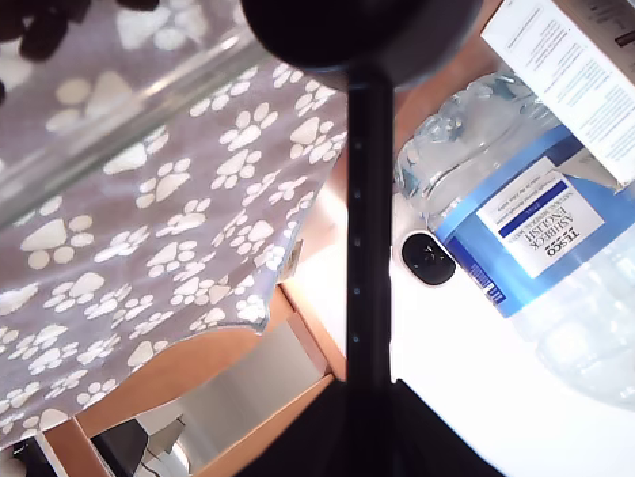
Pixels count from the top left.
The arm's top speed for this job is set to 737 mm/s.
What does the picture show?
A black gripper part hangs over a white surface with a large Tesco water bottle, a small black and white device, a white box and a grey cloth with pale paw prints.
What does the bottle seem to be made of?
It seems to be made of thin, clear plastic.
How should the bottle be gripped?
Grip it gently but securely around the body, since its thin sides could crumple and it may be heavy if full.
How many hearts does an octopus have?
An octopus has three hearts.
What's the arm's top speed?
The arm's top speed is set to 737 mm/s.
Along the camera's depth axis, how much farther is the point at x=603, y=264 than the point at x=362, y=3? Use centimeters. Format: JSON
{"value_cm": 37.4}
